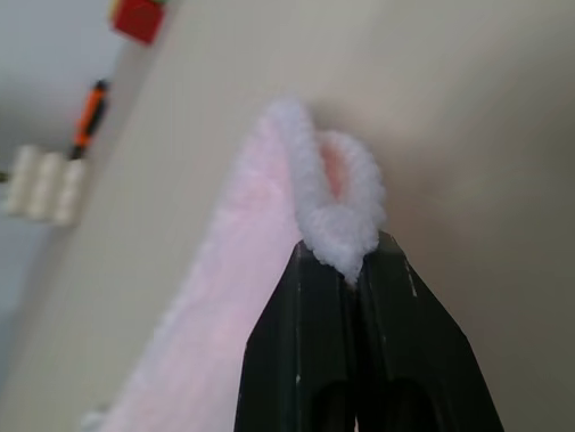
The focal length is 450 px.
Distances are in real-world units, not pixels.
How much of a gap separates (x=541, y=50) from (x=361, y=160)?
0.05m

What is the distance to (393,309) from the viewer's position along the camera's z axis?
2.52 inches

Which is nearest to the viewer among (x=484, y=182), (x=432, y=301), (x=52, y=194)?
(x=432, y=301)

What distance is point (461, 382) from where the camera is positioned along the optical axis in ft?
0.19

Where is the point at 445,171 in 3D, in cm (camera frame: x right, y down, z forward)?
(4.0, -1.1, 11.2)

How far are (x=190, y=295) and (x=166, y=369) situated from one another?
0.113ft

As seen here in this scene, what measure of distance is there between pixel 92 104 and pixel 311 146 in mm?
555

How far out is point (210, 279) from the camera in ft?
0.59

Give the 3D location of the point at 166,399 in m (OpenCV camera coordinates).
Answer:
(-0.051, 0.077, 0.190)

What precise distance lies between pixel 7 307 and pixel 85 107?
450 millimetres

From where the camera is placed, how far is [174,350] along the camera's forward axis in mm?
192

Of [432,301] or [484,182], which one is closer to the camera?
[432,301]

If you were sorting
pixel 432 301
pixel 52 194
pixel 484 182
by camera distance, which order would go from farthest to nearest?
pixel 52 194, pixel 484 182, pixel 432 301

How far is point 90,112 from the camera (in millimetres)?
585

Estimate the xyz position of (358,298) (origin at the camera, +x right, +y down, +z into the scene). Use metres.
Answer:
(0.011, 0.013, 0.070)

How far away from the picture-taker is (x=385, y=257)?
7.2cm

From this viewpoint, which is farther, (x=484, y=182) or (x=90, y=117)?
(x=90, y=117)

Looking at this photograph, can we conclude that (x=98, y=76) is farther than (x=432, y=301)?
Yes

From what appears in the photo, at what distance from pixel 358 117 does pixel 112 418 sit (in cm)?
18.8

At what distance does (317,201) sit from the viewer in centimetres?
8.7

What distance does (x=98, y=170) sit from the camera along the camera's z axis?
51.0 centimetres

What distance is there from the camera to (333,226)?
77 mm

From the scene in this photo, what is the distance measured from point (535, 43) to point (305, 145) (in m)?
0.06
